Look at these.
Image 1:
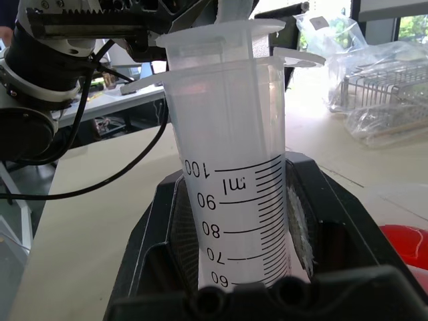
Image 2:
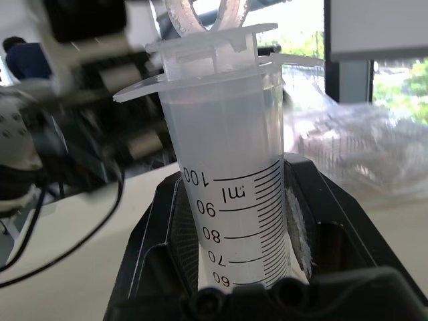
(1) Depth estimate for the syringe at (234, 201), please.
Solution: 0.077 metres
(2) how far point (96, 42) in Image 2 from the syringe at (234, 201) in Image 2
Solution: 0.106 metres
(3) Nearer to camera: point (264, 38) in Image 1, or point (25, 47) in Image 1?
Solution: point (264, 38) in Image 1
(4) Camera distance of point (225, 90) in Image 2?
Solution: 0.068 metres
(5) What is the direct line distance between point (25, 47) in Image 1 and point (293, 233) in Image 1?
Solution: 0.233 metres
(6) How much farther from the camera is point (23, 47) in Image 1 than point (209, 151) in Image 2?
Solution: 0.129 metres
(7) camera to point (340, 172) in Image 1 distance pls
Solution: 0.364 metres
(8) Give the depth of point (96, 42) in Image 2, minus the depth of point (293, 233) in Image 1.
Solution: 0.045 metres
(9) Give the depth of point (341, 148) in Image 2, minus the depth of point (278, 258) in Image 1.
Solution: 0.343 metres
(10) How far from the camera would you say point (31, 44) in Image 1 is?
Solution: 0.200 metres
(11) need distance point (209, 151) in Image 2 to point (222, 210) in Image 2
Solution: 0.018 metres
